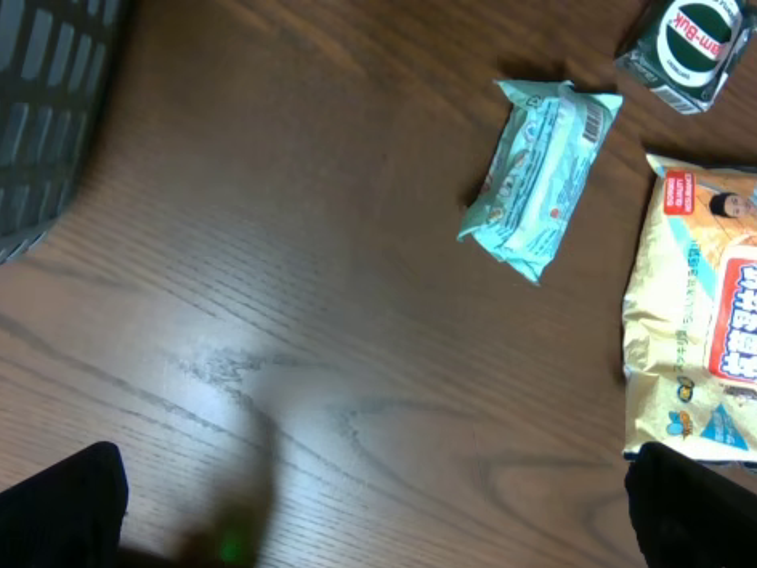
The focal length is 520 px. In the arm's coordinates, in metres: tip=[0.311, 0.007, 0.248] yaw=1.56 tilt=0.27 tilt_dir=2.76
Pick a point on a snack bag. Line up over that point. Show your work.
Snack bag: pixel (727, 299)
Spot straight below the gripper: (333, 263)
Offset right in the picture ≈ 0.248 m
Offset up in the picture ≈ -0.017 m
Picture right, in the arm's axes = (cos(yaw), sin(yaw)) = (cos(1.56), sin(1.56)) = (0.011, 1.000)
Picture up, in the arm's axes = (-sin(yaw), cos(yaw)) = (-1.000, 0.011)
Move = offset right × picture right + offset up × picture up = 0.248 × (0.011, 1.000) + (-0.017) × (-1.000, 0.011) = (0.020, 0.248) m
Goal = tip + move = (0.311, 0.007) + (0.020, 0.248) = (0.331, 0.255) m
Length of the move = √(0.020² + 0.248²) = 0.249 m
Lined up to begin with (within 0.02 m)? 0.249 ≥ 0.02, so no
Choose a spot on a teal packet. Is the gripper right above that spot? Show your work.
Teal packet: pixel (558, 122)
Spot straight below the gripper: (333, 263)
Offset right in the picture ≈ 0.131 m
Offset up in the picture ≈ 0.088 m
Picture right, in the arm's axes = (cos(yaw), sin(yaw)) = (cos(1.56), sin(1.56)) = (0.011, 1.000)
Picture up, in the arm's axes = (-sin(yaw), cos(yaw)) = (-1.000, 0.011)
Move = offset right × picture right + offset up × picture up = 0.131 × (0.011, 1.000) + 0.088 × (-1.000, 0.011) = (-0.087, 0.132) m
Goal = tip + move = (0.311, 0.007) + (-0.087, 0.132) = (0.224, 0.139) m
Length of the move = √((-0.087)² + 0.132²) = 0.158 m
Lined up (within 0.02 m)? 0.158 ≥ 0.02, so no
